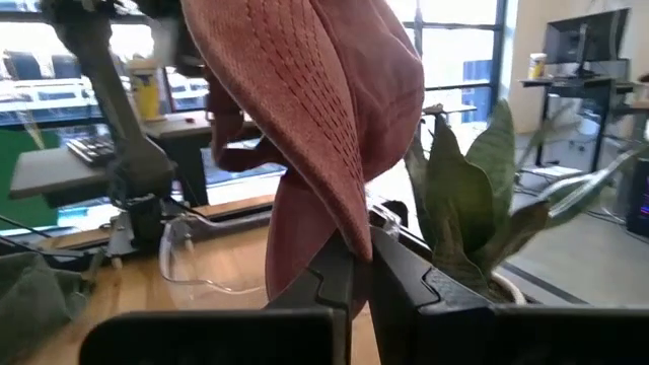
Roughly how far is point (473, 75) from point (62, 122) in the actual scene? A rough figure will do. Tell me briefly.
Just about 406 centimetres.
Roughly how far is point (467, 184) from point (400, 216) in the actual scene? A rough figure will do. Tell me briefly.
Just about 40 centimetres.
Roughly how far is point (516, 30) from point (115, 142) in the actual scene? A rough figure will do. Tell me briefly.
Just about 436 centimetres.
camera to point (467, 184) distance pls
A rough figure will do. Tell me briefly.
Around 23 centimetres.
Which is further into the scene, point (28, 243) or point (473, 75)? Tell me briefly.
Point (473, 75) is farther.
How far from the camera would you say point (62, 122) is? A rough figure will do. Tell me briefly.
241 centimetres from the camera.
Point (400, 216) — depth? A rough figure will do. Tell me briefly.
63 centimetres.
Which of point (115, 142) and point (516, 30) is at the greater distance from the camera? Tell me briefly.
Point (516, 30) is further.
